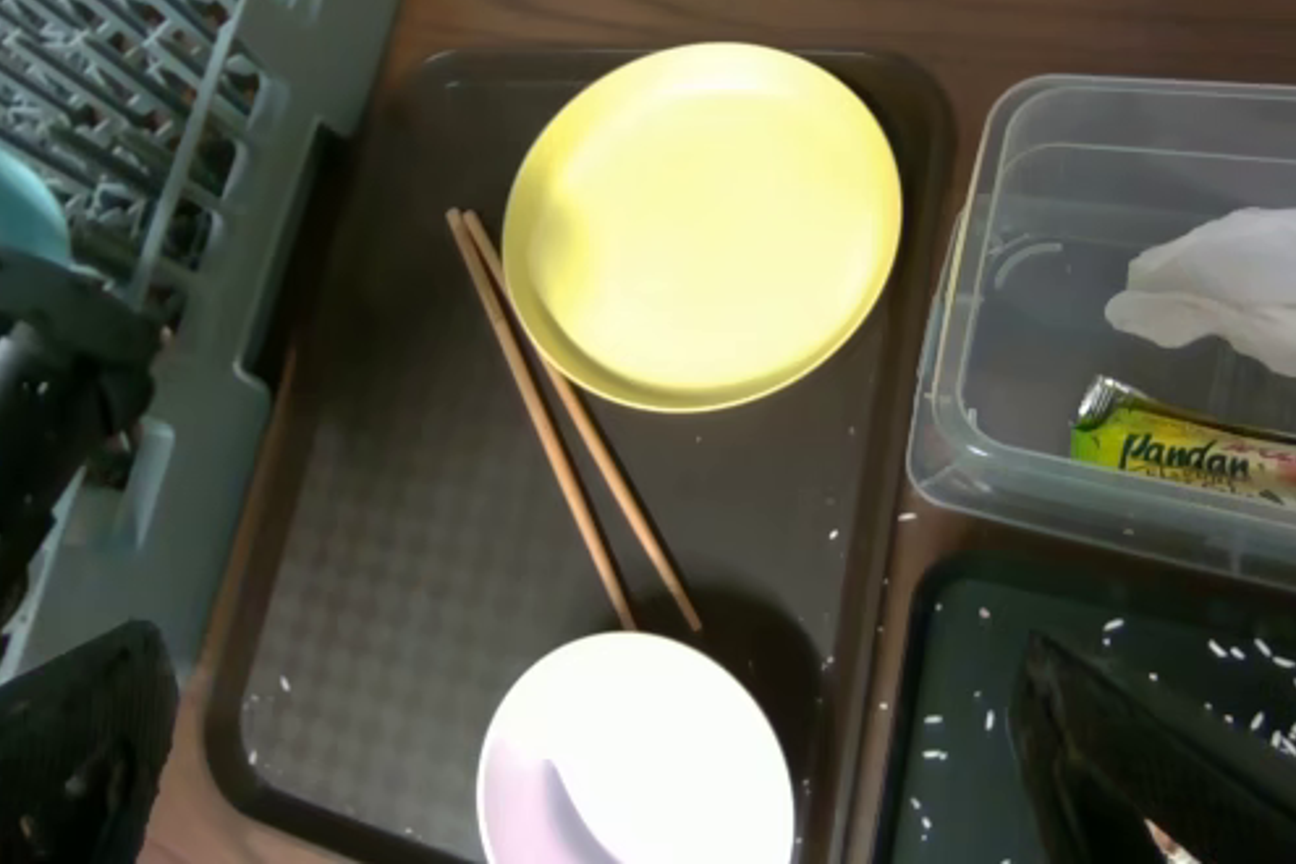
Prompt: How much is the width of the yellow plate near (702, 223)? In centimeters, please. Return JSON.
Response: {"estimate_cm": 18.4}

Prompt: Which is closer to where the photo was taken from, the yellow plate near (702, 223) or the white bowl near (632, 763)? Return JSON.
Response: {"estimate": "white bowl"}

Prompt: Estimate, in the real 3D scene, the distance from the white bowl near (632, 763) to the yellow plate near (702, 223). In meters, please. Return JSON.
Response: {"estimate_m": 0.244}

